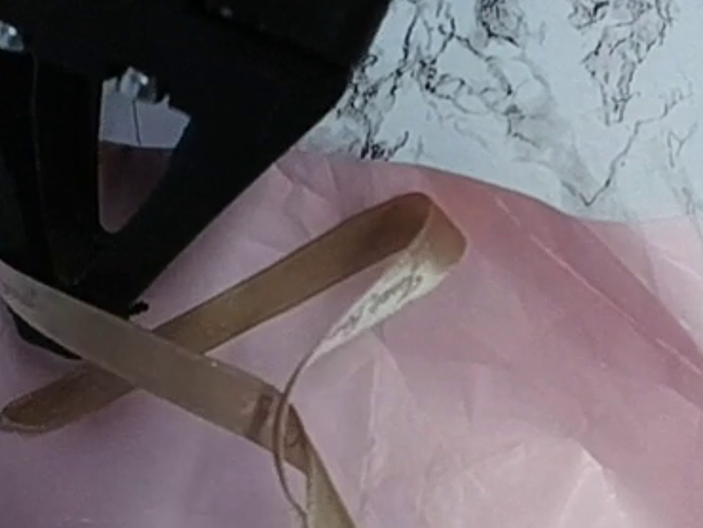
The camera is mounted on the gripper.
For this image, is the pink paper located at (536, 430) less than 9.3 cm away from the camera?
no
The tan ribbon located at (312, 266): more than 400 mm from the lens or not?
no
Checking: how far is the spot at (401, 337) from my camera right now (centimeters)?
Looks like 15.1 cm.
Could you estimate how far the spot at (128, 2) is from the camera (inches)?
I'd say 2.8 in.
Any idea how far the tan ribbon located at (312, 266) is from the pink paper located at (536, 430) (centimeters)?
My estimate is 6.8 cm.
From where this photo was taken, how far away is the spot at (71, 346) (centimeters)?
That's 11.2 cm.
